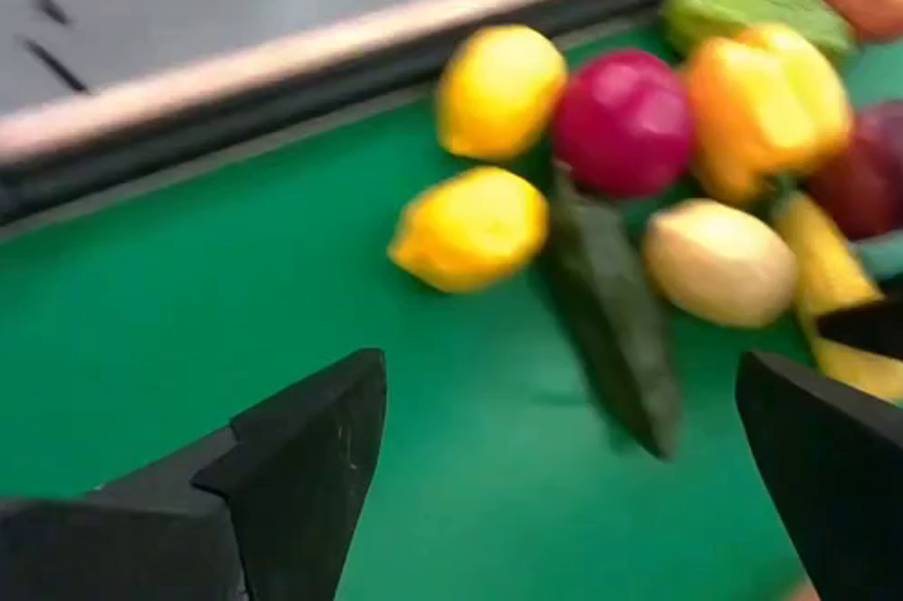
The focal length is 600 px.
**Question:** If a tool sweeps the yellow lemon at 471,231 rightward in the camera image, does the yellow lemon at 471,231 get closer to the yellow pepper at 770,99?
**Answer:** Yes.

**Question:** If the arm carries something sideways from the yellow pepper at 770,99 to the yellow lemon at 471,231, which direction does it move across the picture, right or left?
**Answer:** Left.

**Question:** In a Cartesian frame with y pointing up over the image, would subtracting the y of the yellow lemon at 471,231 from the y of the yellow pepper at 770,99 give a negative or positive number?
**Answer:** Positive.

